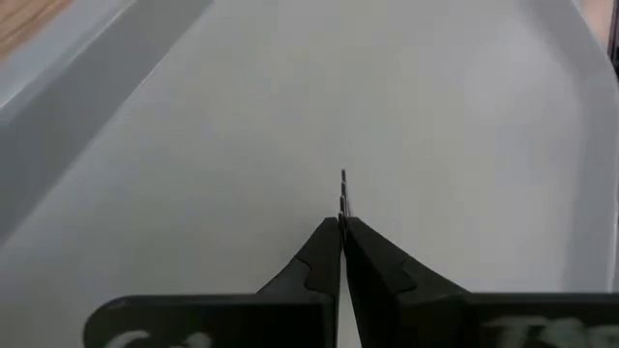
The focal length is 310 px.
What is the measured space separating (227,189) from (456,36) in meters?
0.197

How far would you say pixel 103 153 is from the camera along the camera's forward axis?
110 millimetres

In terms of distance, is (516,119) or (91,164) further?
(516,119)

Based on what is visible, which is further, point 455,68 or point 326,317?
point 455,68

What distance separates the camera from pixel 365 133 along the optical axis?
17.0 centimetres

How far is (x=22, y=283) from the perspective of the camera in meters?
0.096

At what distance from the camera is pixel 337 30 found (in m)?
0.170

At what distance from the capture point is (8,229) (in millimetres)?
93

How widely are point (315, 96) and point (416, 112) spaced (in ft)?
0.232

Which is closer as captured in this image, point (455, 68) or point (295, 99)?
point (295, 99)

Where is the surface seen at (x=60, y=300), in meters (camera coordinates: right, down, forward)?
(-0.081, 0.040, 0.100)

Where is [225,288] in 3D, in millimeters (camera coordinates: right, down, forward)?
(-34, 44, 124)

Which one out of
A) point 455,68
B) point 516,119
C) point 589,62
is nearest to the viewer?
point 455,68

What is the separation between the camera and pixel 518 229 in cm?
23.1

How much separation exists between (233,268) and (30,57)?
9.7 centimetres

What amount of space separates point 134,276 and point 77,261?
0.018 metres

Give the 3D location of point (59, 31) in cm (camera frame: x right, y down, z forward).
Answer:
(-8.3, -4.8, 10.1)

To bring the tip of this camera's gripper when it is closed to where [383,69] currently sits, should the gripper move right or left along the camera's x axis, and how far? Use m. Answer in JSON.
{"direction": "right", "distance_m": 0.032}

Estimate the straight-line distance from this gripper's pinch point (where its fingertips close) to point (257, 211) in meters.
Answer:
0.043

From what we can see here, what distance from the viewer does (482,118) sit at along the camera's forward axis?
22.5cm

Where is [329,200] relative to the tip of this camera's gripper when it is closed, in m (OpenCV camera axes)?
(-0.002, -0.008, 0.044)

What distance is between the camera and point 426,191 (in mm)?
187

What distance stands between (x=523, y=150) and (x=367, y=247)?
0.233 meters

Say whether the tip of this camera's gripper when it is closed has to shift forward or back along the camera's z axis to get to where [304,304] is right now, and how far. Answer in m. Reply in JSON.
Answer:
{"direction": "back", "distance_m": 0.075}

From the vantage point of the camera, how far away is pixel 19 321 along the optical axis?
94 millimetres

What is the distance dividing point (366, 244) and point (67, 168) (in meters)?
0.100

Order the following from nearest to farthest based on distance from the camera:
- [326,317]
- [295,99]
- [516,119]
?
[326,317] → [295,99] → [516,119]
